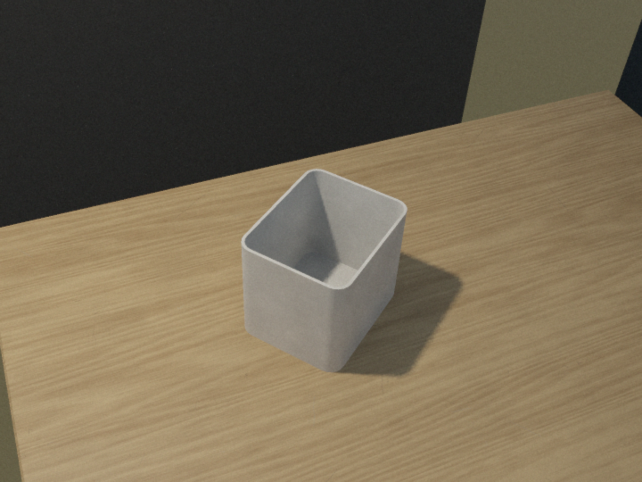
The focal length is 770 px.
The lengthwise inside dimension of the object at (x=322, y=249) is 114 millimetres.
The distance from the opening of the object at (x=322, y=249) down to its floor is 100 millimetres.
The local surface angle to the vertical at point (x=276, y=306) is 0 deg.
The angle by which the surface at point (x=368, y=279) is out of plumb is 0 deg.
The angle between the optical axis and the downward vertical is 46 deg.
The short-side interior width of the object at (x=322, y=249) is 92 millimetres.
